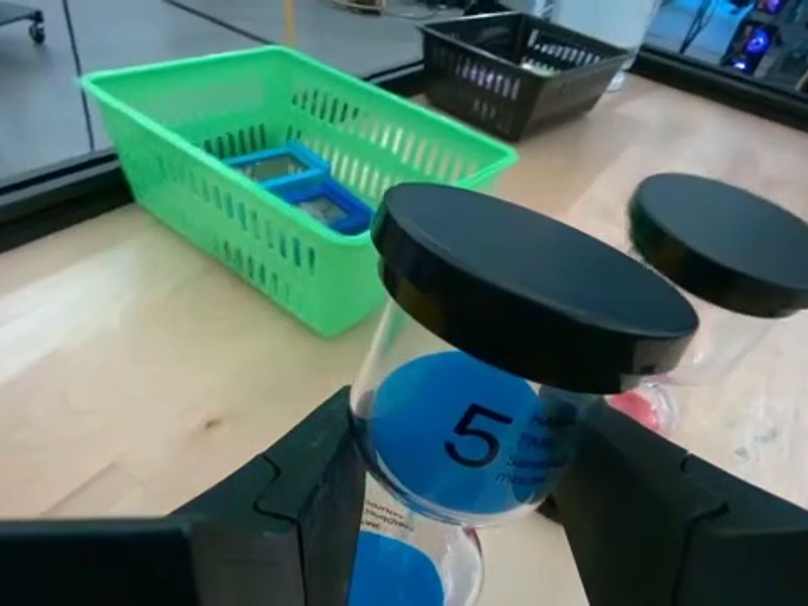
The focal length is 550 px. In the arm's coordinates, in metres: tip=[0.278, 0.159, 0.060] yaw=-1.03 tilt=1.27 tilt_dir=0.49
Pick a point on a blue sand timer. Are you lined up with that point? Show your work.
Blue sand timer: at (532, 303)
Where the gripper would land if it went straight down: (451, 403)
Offset right in the image ≈ -0.003 m
Offset up in the image ≈ -0.028 m, after correcting for the viewing angle (in raw pixels, the point is above the landing spot)
Image right, in the arm's axes = (cos(yaw), sin(yaw)) = (cos(-1.03), sin(-1.03)) = (0.515, -0.857)
Image up, in the arm's axes = (-sin(yaw), cos(yaw)) = (0.857, 0.515)
Move = offset right × image right + offset up × image up = -0.003 × (0.515, -0.857) + (-0.028) × (0.857, 0.515) = (-0.026, -0.012) m
Goal = tip + move = (0.278, 0.159) + (-0.026, -0.012) = (0.252, 0.147) m
Length of the move = √((-0.026)² + (-0.012)²) = 0.029 m
Lined up (within 0.02 m)? 0.029 ≥ 0.02, so no
